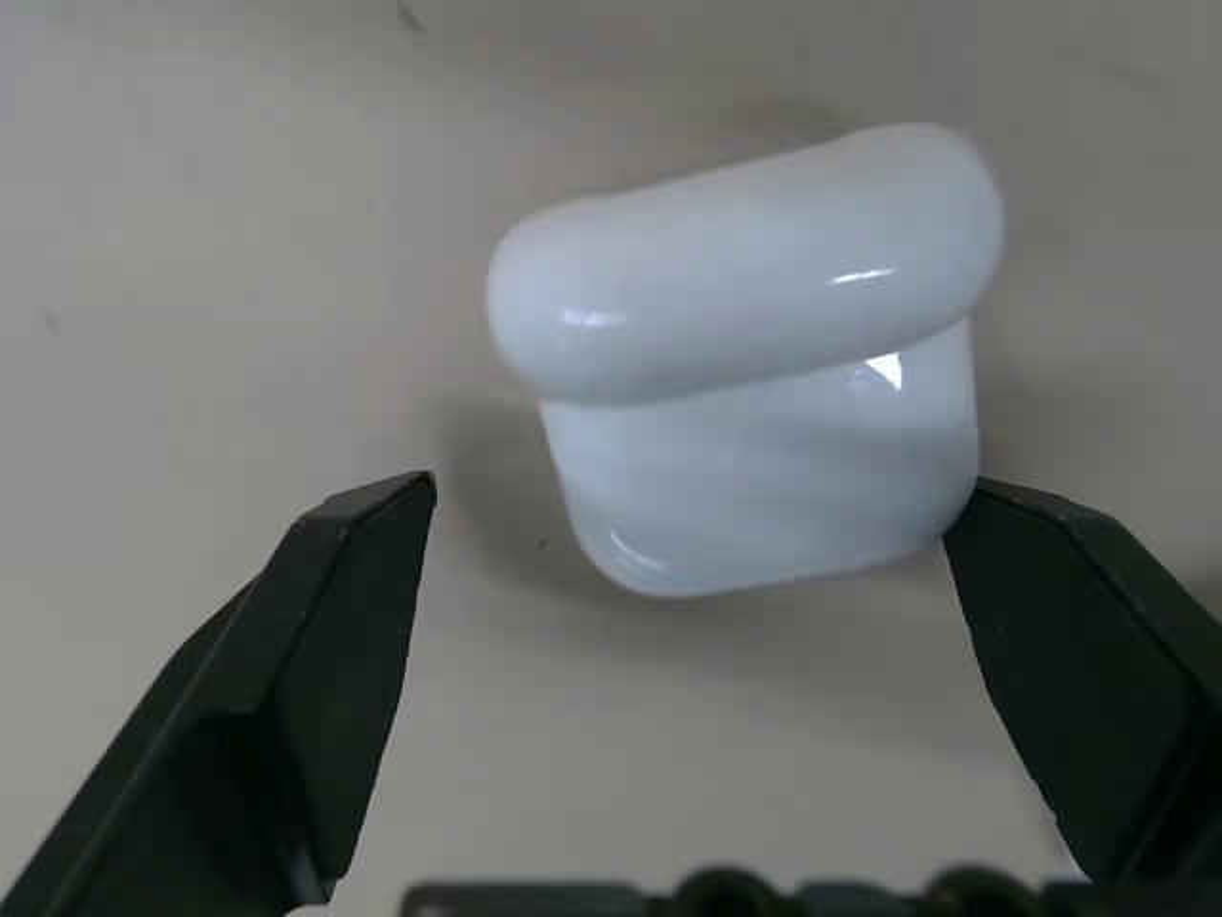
<question>will need to grip the glossy white pebble case at [739, 342], how wide is it
A rough figure will do.</question>
<answer>About 0.05 m.</answer>
